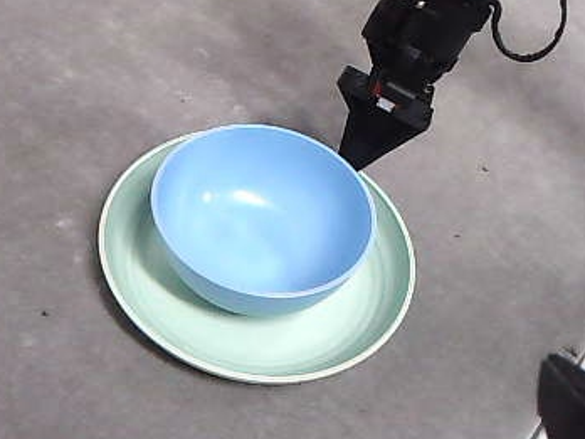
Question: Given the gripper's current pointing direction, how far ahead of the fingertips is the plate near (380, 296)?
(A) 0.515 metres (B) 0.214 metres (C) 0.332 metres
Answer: C

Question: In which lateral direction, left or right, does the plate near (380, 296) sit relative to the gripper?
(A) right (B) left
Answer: A

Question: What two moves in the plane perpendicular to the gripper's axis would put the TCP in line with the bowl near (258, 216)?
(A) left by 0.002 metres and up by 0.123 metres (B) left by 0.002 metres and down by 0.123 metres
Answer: B

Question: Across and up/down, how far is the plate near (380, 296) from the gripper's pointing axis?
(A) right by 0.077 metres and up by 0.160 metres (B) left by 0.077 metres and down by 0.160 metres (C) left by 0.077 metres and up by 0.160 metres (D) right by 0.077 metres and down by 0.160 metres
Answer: D

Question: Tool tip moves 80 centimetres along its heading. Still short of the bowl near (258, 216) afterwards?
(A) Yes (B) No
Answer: B

